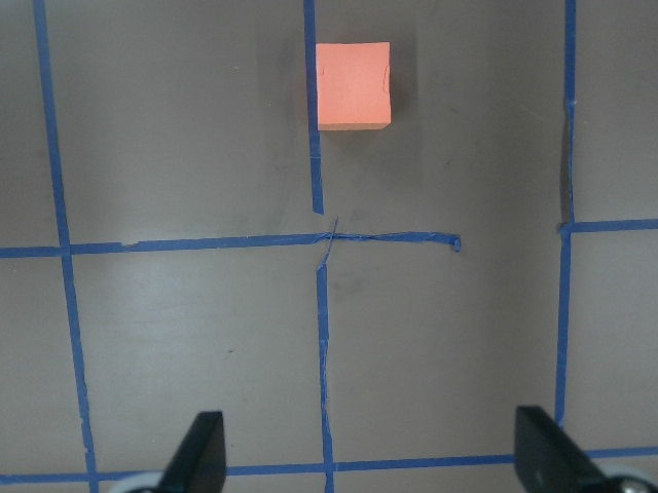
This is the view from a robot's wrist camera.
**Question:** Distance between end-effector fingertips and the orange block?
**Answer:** 306 mm.

